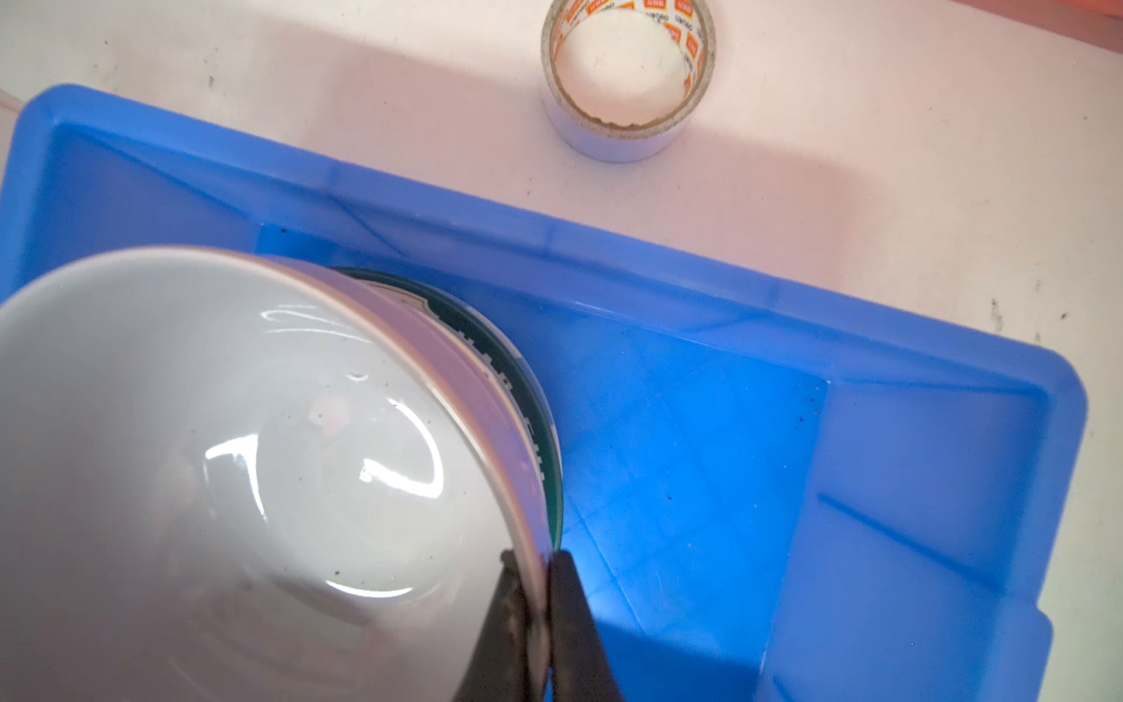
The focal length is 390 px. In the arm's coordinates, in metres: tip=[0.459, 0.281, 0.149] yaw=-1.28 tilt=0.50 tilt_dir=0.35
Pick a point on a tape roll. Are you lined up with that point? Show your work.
Tape roll: at (629, 79)
Where the gripper would land: (540, 475)
Error right in the picture ≈ 0.051 m
Error up in the picture ≈ 0.198 m
Picture right, in the arm's axes = (cos(yaw), sin(yaw)) = (cos(-1.28), sin(-1.28)) = (0.287, -0.958)
Picture up, in the arm's axes = (-sin(yaw), cos(yaw)) = (0.958, 0.287)
Move = error right * picture right + error up * picture up = 0.051 * (0.287, -0.958) + 0.198 * (0.958, 0.287) = (0.204, 0.008) m
Target = tip + move = (0.459, 0.281) + (0.204, 0.008) = (0.663, 0.289) m
Length of the move = sqrt(0.204^2 + 0.008^2) = 0.204 m
Lined up (within 0.02 m)? 0.204 >= 0.02, so no
